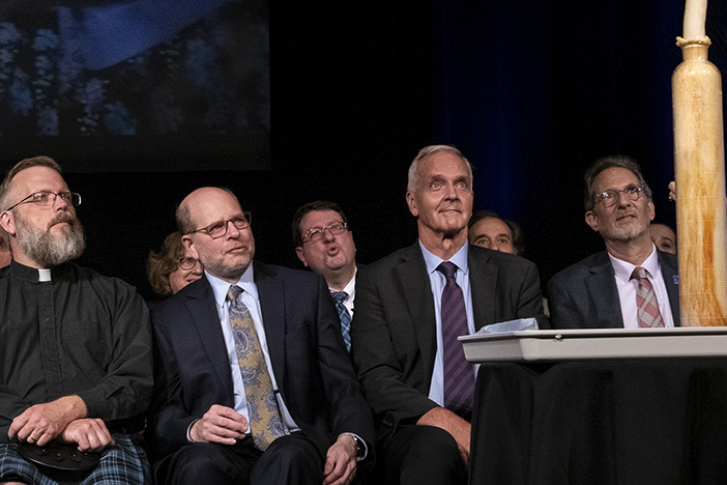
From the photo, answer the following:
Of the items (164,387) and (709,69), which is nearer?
(709,69)

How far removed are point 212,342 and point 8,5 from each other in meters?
2.26

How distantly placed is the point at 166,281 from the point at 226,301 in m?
1.25

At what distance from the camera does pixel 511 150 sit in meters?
5.57

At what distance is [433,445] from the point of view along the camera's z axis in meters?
3.20

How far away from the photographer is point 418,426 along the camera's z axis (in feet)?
11.0

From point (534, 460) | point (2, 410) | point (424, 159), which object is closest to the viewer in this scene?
point (534, 460)

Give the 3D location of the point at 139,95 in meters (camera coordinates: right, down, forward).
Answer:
(-1.00, -0.65, 5.14)

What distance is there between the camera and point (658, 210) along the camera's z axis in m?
5.54

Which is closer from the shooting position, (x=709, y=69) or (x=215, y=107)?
(x=709, y=69)

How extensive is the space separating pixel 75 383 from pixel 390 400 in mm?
953

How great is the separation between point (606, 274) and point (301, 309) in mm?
1063

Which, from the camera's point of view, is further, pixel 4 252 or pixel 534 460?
pixel 4 252

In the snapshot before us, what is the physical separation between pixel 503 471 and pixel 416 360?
220 cm

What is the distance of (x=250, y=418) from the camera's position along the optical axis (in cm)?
352

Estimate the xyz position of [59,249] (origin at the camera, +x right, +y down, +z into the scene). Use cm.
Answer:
(-96, 2, 366)

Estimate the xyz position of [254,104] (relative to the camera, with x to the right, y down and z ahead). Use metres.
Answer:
(-0.49, -0.62, 5.23)

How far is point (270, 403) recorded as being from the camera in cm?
355

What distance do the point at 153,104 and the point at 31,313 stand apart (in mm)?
1794

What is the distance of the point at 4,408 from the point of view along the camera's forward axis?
329 cm

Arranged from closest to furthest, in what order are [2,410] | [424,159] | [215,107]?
[2,410] → [424,159] → [215,107]

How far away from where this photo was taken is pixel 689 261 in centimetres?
149

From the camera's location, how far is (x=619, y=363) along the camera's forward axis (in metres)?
1.39
